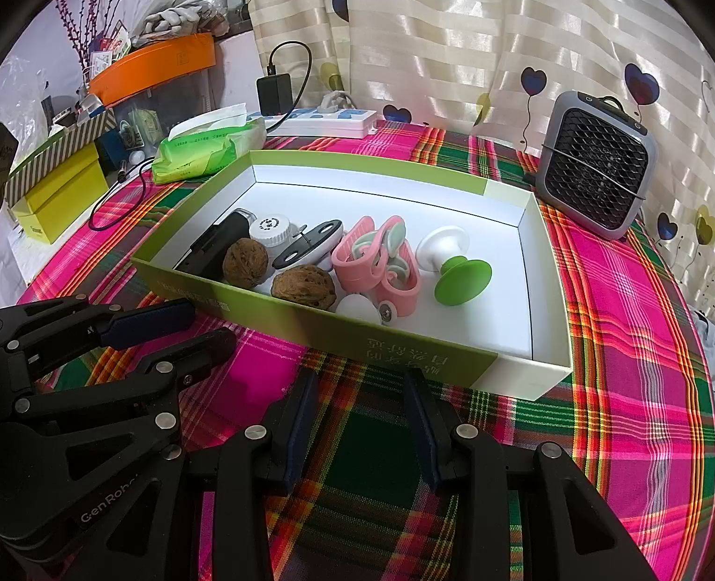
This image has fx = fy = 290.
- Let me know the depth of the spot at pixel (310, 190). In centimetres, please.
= 23.4
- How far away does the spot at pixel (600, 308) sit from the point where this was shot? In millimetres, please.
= 154
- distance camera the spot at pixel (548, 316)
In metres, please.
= 0.126
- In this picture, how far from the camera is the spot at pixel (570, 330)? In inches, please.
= 5.6
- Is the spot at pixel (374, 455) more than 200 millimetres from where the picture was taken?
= no
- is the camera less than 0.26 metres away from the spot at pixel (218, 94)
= no
